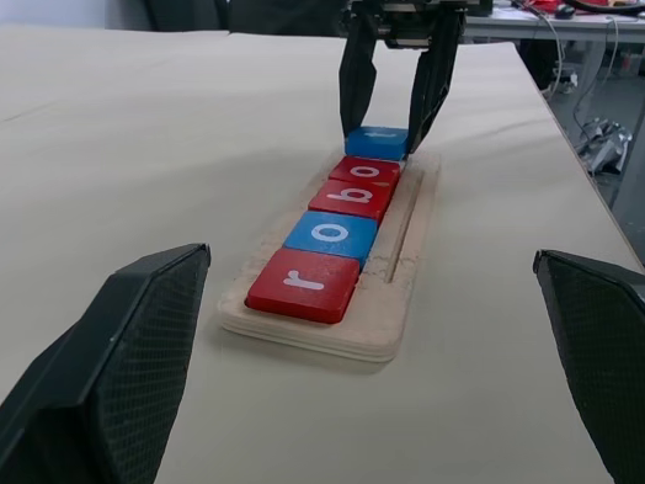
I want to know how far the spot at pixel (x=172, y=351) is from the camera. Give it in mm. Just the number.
80
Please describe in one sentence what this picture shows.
A black gripper holds a blue tile at the far end of a row of red and blue lettered tiles on a wooden board, with another gripper's dark fingers visible in the foreground.
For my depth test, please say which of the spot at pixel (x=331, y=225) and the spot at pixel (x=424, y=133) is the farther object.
spot at pixel (x=424, y=133)
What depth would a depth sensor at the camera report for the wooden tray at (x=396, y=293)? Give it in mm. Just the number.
160
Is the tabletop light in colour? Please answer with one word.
Yes
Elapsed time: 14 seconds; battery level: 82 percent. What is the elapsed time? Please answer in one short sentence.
The elapsed time is 14 seconds.
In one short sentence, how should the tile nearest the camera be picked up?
It should be grasped by its opposite edges and lifted straight upward.
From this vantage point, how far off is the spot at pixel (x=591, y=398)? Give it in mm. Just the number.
79
